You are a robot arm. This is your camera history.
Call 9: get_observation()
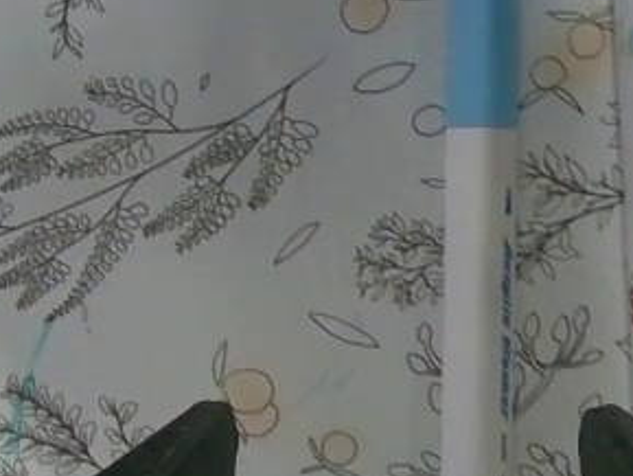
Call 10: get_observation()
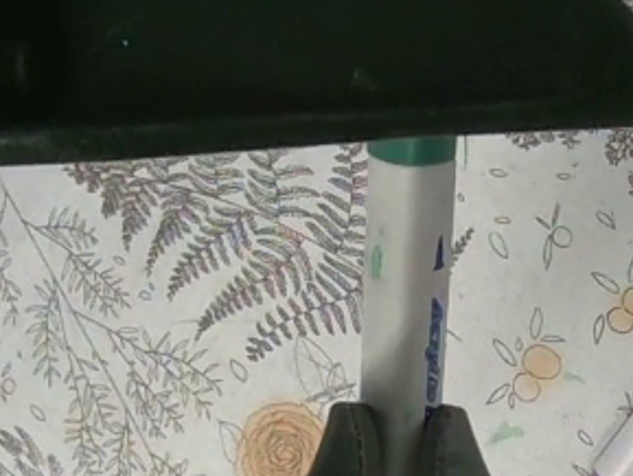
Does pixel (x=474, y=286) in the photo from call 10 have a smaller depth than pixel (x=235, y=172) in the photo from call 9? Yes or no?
no
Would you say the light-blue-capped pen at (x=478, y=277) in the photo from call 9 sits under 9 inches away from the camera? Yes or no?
yes
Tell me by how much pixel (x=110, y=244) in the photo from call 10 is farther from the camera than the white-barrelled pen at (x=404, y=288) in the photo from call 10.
9.2 inches
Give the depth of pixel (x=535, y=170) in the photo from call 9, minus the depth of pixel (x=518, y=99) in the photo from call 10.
2.3 inches
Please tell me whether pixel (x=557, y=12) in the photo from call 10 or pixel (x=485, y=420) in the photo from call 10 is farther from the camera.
pixel (x=485, y=420) in the photo from call 10
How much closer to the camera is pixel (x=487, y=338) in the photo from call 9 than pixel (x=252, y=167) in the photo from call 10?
6.9 inches
